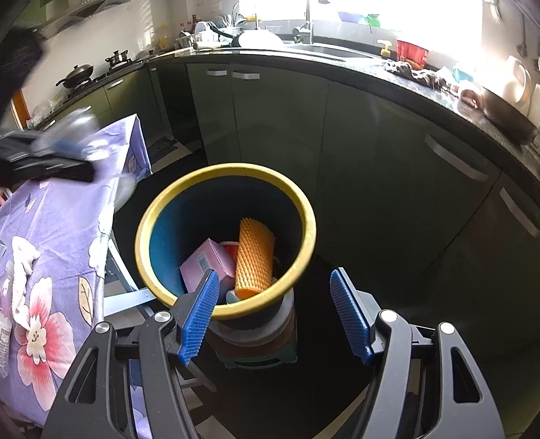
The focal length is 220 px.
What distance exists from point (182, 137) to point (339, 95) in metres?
1.366

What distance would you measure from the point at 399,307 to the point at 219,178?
731 millimetres

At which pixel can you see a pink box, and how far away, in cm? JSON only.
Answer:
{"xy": [205, 261], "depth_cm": 31.6}

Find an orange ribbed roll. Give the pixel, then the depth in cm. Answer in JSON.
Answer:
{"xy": [255, 257], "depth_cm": 31.3}

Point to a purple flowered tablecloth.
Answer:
(58, 213)

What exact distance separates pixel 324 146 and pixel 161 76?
4.369 ft

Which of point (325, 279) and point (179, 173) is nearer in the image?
point (325, 279)

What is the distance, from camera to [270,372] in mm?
648

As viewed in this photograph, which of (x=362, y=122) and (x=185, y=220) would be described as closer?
(x=185, y=220)

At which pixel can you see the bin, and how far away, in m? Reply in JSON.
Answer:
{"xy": [225, 172], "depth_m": 0.332}

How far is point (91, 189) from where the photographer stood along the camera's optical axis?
252 millimetres

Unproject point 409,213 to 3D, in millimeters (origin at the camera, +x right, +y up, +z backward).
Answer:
(322, 15, -429)

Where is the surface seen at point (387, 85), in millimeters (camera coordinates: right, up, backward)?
(217, 249, -303)

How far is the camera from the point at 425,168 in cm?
34.1

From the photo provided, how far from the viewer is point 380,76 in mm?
316

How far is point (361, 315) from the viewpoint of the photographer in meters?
0.077

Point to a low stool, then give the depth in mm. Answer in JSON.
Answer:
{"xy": [260, 351], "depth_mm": 445}

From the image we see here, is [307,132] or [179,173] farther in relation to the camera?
[179,173]

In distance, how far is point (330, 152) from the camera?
0.526 meters

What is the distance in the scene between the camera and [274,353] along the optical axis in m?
0.466

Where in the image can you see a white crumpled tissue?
[21,266]

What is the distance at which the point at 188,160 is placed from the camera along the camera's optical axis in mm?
1489

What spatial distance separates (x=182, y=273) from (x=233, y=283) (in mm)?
92
